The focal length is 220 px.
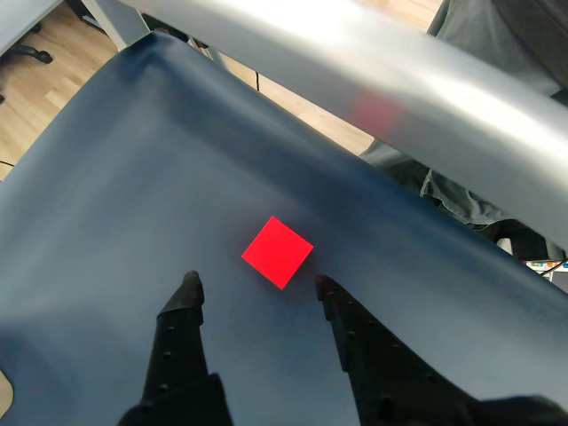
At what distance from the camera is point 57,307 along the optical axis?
0.550 feet

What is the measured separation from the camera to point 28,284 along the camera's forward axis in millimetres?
169

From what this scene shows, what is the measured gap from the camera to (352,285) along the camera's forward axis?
0.495 ft

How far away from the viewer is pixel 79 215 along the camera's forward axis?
17.8 cm

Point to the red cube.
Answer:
(278,254)

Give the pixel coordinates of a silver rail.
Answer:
(426,90)

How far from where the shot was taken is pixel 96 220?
177 mm
